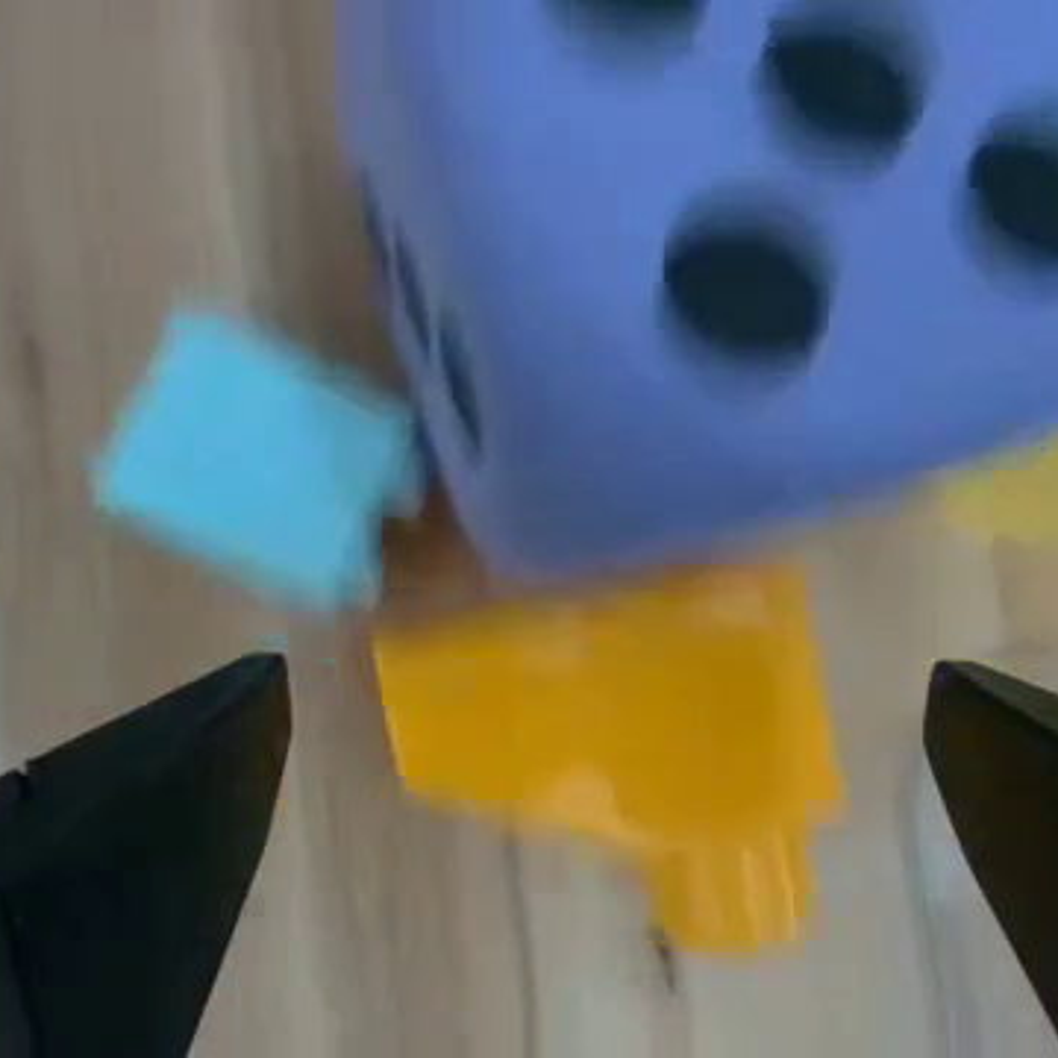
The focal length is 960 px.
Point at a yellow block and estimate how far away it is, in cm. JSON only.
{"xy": [612, 721], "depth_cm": 13.8}
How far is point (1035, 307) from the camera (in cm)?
9.6
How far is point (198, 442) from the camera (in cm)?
14.1
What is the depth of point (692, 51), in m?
0.09
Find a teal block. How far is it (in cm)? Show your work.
Position in the image: (263, 454)
Edge pixels: (130, 393), (380, 517)
Size in the image = √((380 − 130)² + (517 − 393)²) = 279 px
Real size ≈ 4.1 cm
Distance = focal length × real size ÷ size in the image = 960 × 4.1 ÷ 279 = 14.1 cm
